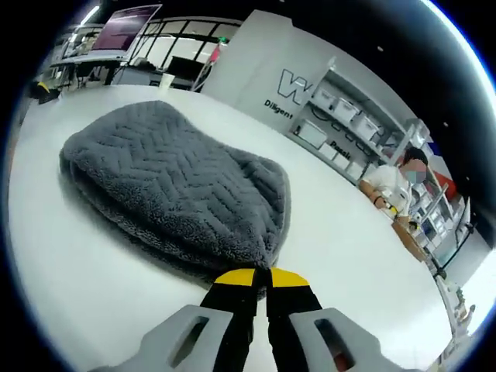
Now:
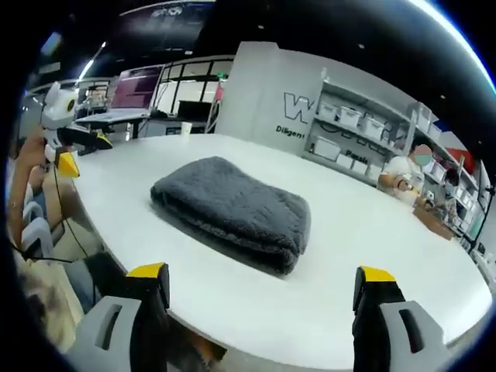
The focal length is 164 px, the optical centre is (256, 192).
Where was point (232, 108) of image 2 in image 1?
[225, 73]
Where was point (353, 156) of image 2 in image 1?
[337, 149]
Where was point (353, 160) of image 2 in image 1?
[337, 153]
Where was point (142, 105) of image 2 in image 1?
[122, 46]
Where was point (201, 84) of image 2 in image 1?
[200, 43]
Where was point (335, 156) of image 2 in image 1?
[319, 143]
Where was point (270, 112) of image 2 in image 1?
[263, 85]
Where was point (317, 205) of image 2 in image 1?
[306, 203]
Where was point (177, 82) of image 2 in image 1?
[175, 38]
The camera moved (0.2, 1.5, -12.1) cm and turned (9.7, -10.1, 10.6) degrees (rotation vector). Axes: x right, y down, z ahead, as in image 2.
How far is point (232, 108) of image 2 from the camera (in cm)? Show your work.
Match in image 1: (225, 73)
Lens distortion: too large to triangulate
Estimated depth ≈ 274.5 cm
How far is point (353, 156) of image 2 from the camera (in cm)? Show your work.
Match in image 1: (337, 149)
Lens distortion: too large to triangulate
Estimated depth ≈ 245.0 cm
